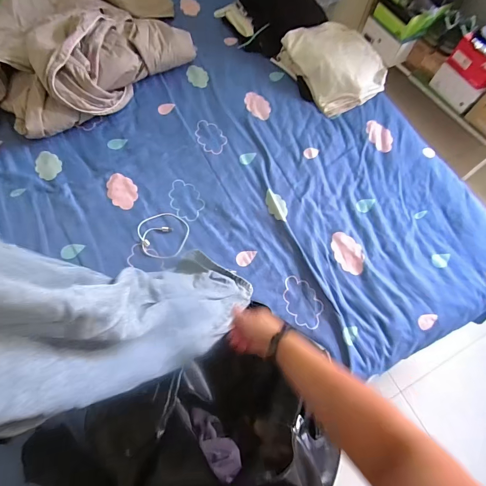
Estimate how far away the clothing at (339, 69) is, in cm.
114.4
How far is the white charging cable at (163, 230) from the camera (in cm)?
89.5
